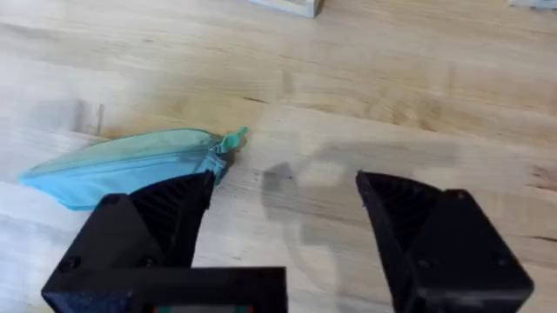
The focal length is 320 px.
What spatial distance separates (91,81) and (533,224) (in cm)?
61.4

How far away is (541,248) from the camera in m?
0.38

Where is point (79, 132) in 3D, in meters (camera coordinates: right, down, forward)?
(-0.290, -0.028, 0.455)

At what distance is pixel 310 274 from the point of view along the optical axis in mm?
411

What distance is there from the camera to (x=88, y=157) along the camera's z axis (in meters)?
0.32

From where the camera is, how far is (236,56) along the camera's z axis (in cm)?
43.7

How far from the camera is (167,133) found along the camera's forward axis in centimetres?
36.2

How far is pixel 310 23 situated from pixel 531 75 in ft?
0.94

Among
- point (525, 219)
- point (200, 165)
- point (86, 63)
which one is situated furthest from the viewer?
point (86, 63)

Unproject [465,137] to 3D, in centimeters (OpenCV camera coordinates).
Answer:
(23.0, -1.8, 40.0)

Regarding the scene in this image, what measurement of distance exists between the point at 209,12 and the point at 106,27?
0.15 metres

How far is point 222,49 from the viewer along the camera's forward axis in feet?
1.44

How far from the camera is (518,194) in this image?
390 mm

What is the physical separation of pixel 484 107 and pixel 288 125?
0.25m

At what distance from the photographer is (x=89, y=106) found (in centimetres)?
45.6

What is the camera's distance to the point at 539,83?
395mm

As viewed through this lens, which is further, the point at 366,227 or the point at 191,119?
the point at 191,119

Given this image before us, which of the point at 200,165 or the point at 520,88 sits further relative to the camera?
the point at 520,88

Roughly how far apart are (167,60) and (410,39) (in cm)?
33.0

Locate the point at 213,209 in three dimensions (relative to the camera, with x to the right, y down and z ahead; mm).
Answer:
(-92, 78, 428)

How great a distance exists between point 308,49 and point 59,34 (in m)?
0.37

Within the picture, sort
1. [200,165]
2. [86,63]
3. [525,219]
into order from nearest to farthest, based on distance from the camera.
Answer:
1. [200,165]
2. [525,219]
3. [86,63]
